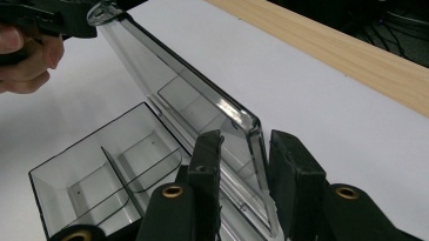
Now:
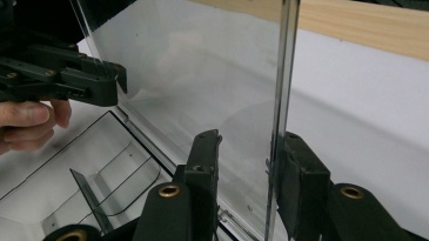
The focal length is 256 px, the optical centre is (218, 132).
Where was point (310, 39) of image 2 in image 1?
[320, 67]
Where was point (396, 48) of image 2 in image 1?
[388, 90]
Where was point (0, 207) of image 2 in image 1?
[40, 171]
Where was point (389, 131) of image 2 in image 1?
[372, 158]
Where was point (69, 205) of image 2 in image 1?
[93, 177]
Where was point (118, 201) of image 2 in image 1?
[140, 182]
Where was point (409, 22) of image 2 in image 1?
[401, 70]
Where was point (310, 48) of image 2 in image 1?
[319, 77]
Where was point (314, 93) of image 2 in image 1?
[318, 116]
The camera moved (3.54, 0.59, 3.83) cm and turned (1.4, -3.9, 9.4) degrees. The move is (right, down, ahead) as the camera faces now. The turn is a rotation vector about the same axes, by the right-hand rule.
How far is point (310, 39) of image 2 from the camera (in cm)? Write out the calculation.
Match in image 1: (320, 67)
Lens distortion: small
Corrected for the turn = (320, 67) rotated by (-1.4, 3.9, -9.4) degrees = (328, 54)
Disparity in x = 328 - 310 = 18 px
Pixels from centre = 328 - 218 = 110 px
Depth = (focal length * move right - pixels from centre * move ahead) / disparity = (256 * 3.54 - 110 * 3.83) / 18 = (906.24 - 421.3) / 18 = 484.94 / 18 = 26.9 cm
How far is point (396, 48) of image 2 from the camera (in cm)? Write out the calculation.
Match in image 1: (388, 90)
Lens distortion: small
Corrected for the turn = (388, 90) rotated by (-1.4, 3.9, -9.4) degrees = (404, 65)
Disparity in y = 65 - 48 = 17 px
Pixels from centre = 65 - 132 = -67 px
Depth = (focal length * move down - pixels from centre * move ahead) / disparity = (256 * 0.59 - (-67) * 3.83) / 17 = (151.04 - (-256.61)) / 17 = 407.65 / 17 = 24.0 cm
